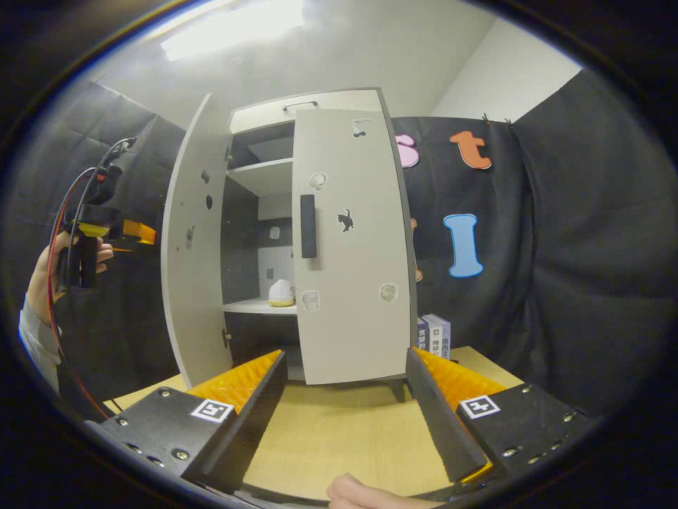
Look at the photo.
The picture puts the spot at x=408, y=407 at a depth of 44.7cm.
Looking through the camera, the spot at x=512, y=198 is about 84.4cm away.
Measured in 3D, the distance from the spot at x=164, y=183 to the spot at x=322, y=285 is 94.9cm.
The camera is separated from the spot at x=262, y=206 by 87.1cm.
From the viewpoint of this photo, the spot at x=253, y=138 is 65.3cm away.
